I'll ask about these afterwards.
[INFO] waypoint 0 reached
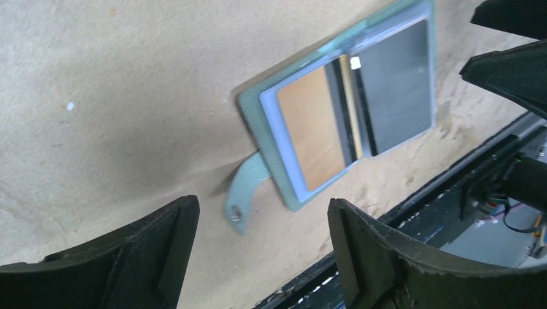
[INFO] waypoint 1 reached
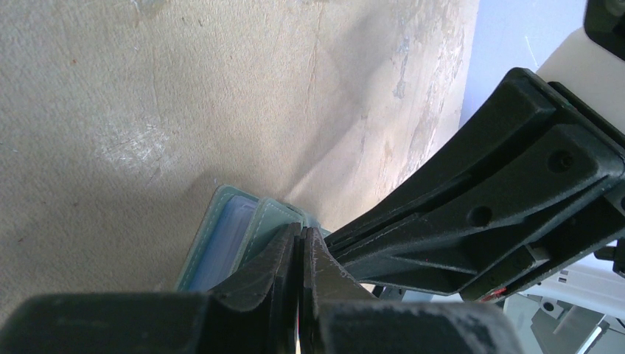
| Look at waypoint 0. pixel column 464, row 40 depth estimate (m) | 0.24 |
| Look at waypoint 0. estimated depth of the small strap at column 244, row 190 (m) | 0.19 |
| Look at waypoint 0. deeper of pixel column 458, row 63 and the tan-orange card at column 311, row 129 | pixel column 458, row 63 |
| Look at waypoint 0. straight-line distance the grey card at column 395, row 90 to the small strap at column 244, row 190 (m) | 0.12 |
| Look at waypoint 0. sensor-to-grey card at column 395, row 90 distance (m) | 0.19 |
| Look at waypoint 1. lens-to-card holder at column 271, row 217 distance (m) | 0.13 |
